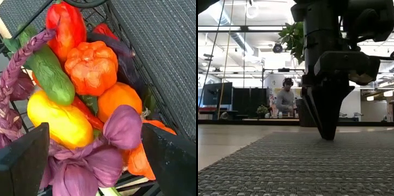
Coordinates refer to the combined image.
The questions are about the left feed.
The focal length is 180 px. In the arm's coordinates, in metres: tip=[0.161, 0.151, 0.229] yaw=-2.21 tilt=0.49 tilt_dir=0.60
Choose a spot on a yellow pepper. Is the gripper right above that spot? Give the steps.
Yellow pepper: at (61, 116)
Going straight down, the gripper lands at: (146, 84)
Gap right in the picture ≈ -0.081 m
Gap up in the picture ≈ -0.027 m
Picture right, in the arm's axes = (cos(yaw), sin(yaw)) = (cos(-2.21), sin(-2.21)) = (-0.597, -0.803)
Picture up, in the arm's axes = (-sin(yaw), cos(yaw)) = (0.803, -0.597)
Move = gap right × picture right + gap up × picture up = -0.081 × (-0.597, -0.803) + (-0.027) × (0.803, -0.597) = (0.027, 0.081) m
Goal = tip + move = (0.161, 0.151) + (0.027, 0.081) = (0.188, 0.232) m
Distance to move = √(0.027² + 0.081²) = 0.085 m
Lined up (within 0.02 m)? 0.085 ≥ 0.02, so no
